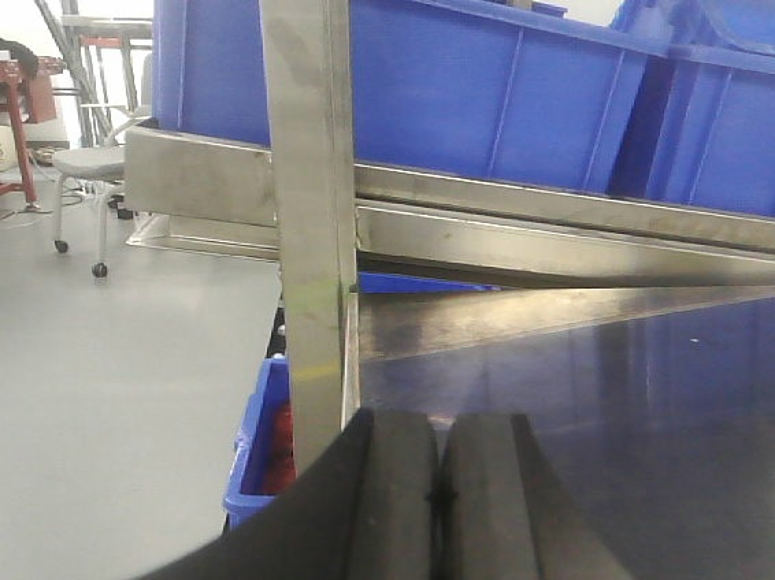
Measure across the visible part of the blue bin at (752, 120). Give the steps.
Actual span ≈ 14.9 cm
Edges: (743, 211), (760, 57)
Span in pixels = √((760 - 743)² + (211 - 57)²) = 155 px
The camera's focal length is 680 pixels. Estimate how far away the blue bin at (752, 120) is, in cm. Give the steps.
Distance from the camera = focal length × actual span / span in pixels = 680 × 14.9 / 155 = 65.4 cm
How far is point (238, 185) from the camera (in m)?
0.589
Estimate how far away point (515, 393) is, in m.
0.421
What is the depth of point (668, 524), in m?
0.311
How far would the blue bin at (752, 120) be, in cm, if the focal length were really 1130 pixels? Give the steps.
Distance from the camera = focal length × actual span / span in pixels = 1130 × 14.9 / 155 = 108.6 cm
